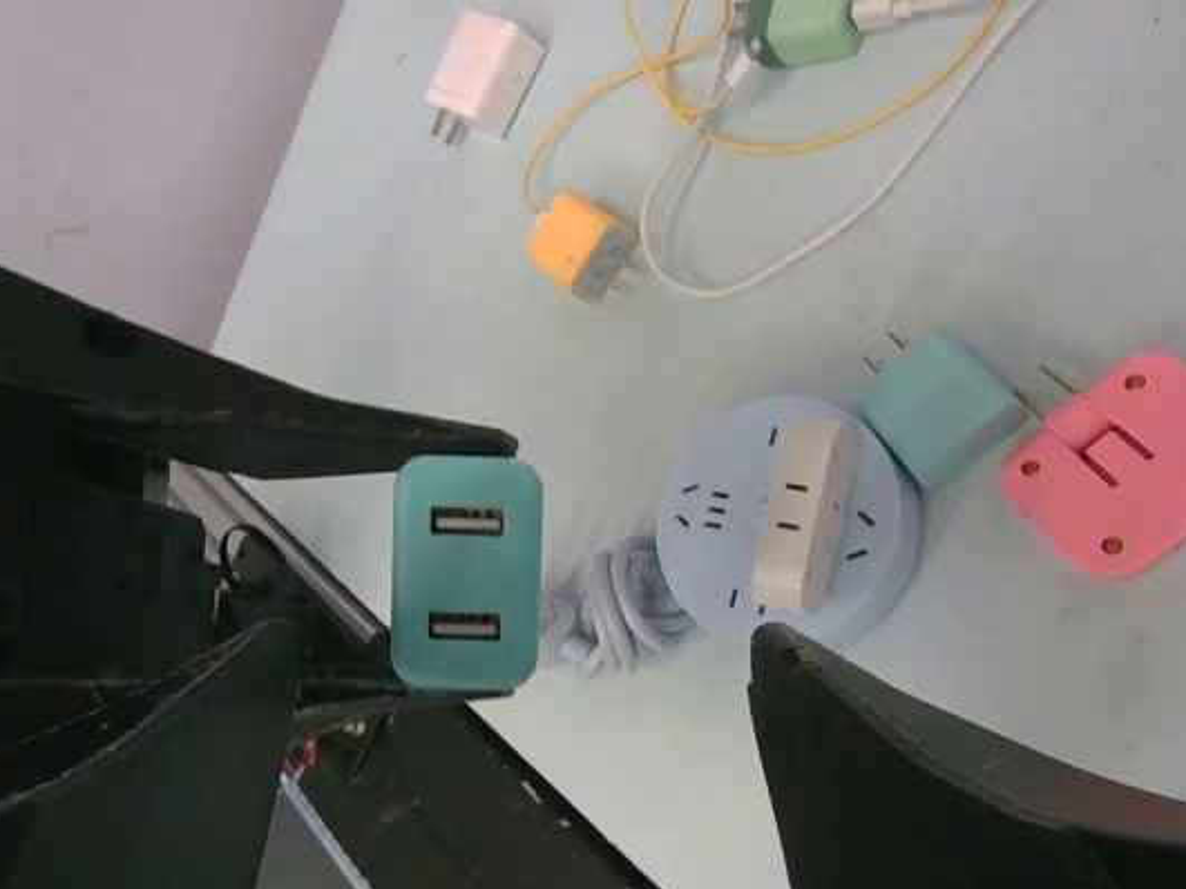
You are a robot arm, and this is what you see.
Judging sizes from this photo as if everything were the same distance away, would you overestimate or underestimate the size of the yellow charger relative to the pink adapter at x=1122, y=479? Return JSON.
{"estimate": "underestimate"}
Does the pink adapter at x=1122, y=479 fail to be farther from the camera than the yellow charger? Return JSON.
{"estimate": "yes"}
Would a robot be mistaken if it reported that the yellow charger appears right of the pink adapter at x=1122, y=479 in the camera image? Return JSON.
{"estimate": "yes"}
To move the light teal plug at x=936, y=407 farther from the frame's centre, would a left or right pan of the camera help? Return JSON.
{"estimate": "left"}
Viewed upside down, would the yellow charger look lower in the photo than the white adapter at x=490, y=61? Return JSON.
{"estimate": "no"}
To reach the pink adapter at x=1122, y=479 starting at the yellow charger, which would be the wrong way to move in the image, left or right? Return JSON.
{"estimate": "left"}
